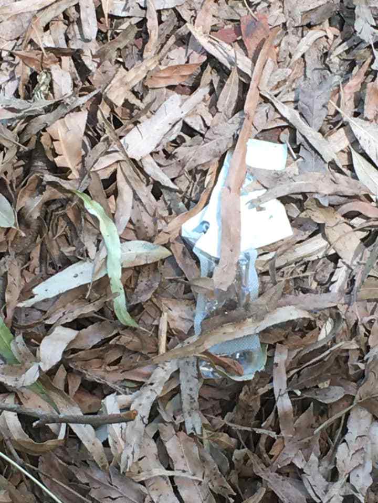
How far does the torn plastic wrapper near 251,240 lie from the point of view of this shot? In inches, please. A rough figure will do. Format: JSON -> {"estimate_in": 26}
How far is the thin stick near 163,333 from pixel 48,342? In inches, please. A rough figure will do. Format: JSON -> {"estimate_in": 3}
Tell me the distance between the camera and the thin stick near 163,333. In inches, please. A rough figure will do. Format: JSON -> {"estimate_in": 25}
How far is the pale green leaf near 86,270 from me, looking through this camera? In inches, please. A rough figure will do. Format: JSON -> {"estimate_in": 25}
